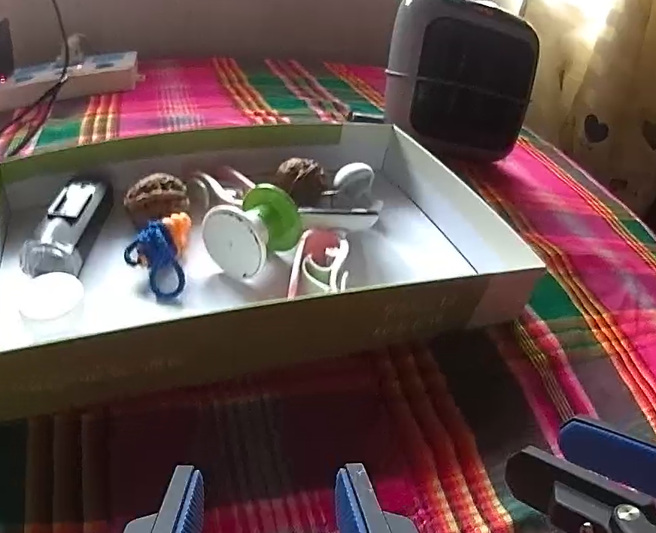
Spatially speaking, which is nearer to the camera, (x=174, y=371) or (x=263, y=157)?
(x=174, y=371)

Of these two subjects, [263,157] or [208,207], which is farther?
[263,157]

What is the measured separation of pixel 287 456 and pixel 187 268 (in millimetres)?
100

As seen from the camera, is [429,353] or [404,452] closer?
[404,452]

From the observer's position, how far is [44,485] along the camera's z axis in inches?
4.45

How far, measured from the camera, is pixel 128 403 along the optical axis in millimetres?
143

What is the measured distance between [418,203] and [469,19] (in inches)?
5.98

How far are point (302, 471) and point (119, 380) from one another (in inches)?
2.63

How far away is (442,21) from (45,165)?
0.889ft

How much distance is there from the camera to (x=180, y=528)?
0.263 feet

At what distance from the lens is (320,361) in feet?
0.566

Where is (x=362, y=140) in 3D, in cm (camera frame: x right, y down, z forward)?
(2.3, -8.1, 29.0)

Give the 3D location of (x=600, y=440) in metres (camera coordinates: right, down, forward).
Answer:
(0.100, 0.056, 0.137)

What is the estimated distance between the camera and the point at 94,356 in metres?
0.125

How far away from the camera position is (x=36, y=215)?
0.217 meters

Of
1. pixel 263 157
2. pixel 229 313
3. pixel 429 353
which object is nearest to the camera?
pixel 229 313

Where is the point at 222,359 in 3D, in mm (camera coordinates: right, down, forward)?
(-35, 31, 148)

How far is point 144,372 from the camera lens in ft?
0.451

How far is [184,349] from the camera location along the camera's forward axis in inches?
5.43

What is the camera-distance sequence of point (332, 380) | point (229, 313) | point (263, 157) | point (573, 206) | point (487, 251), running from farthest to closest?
point (573, 206) > point (263, 157) > point (487, 251) > point (332, 380) > point (229, 313)

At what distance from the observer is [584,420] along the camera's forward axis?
5.69 inches

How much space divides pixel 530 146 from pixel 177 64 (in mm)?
401

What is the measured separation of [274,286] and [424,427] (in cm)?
8.7
